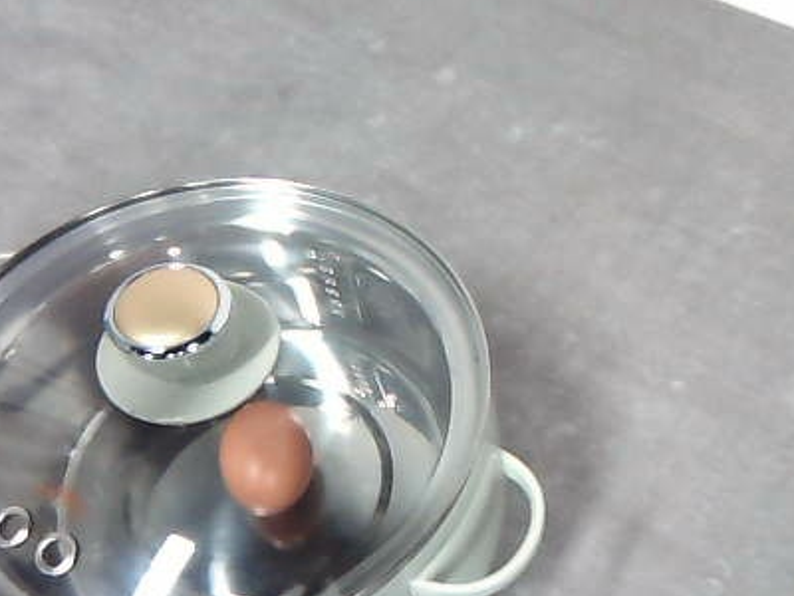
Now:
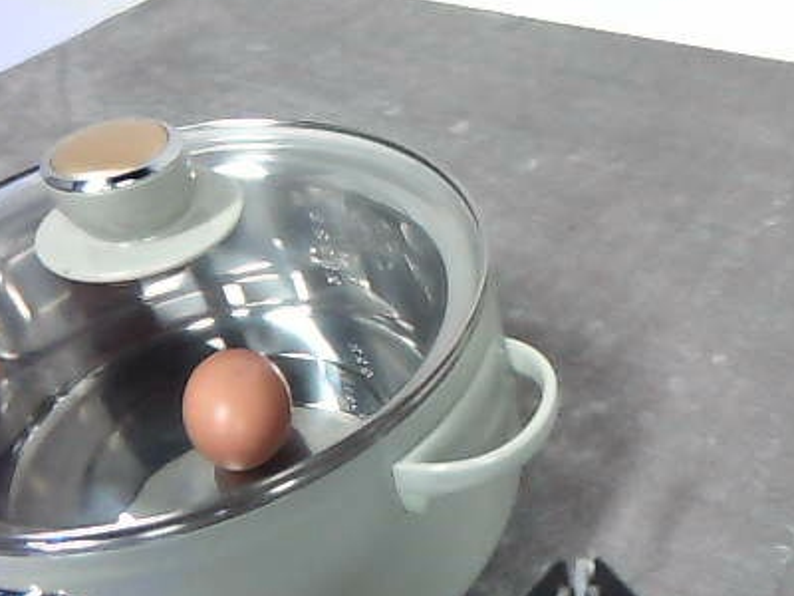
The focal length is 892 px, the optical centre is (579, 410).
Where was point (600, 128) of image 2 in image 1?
[585, 93]
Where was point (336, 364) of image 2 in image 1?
[340, 395]
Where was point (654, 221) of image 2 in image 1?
[630, 219]
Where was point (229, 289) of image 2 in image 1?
hidden
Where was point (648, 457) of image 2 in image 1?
[609, 485]
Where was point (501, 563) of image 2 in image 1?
hidden
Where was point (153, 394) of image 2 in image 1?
hidden
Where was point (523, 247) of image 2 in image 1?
[505, 239]
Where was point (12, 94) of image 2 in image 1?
out of view
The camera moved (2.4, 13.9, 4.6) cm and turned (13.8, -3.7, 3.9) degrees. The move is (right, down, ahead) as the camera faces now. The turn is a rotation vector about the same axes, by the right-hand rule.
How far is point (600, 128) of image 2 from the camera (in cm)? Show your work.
Same point in image 1: (585, 93)
Lens distortion: small
With the camera's turn undone = (585, 93) rotated by (-13.8, 3.7, -3.9) degrees = (628, 318)
Parallax in y = 318 - 128 = 190 px
Pixels from centre = 318 - 410 = -92 px
Depth = (focal length · move down - pixels from centre · move ahead) / parallax = (892 · 13.9 - (-92) · 4.6) / 190 = (12398.8 - (-423.2)) / 190 = 12822 / 190 = 67.5 cm
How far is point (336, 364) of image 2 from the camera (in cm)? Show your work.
Same point in image 1: (340, 395)
Lens distortion: small
With the camera's turn undone = (340, 395) rotated by (-13.8, 3.7, -3.9) degrees = (402, 626)
Parallax in y = 626 - 364 = 262 px
Pixels from centre = 626 - 410 = 216 px
Depth = (focal length · move down - pixels from centre · move ahead) / parallax = (892 · 13.9 - 216 · 4.6) / 262 = (12398.8 - 993.6) / 262 = 11405.2 / 262 = 43.5 cm
